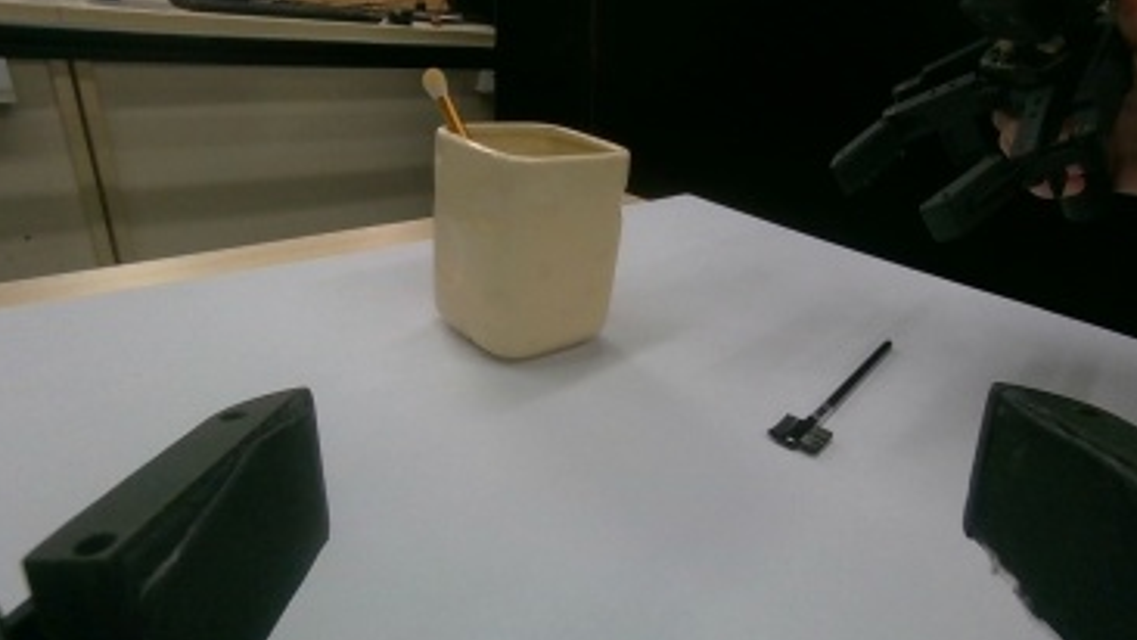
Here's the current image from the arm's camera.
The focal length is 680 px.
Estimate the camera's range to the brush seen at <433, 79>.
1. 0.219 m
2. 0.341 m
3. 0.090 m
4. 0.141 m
2
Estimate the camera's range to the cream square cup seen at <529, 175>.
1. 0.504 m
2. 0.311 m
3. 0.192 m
2
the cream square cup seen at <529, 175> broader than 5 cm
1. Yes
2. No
1
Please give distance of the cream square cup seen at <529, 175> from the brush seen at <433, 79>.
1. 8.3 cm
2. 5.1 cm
1
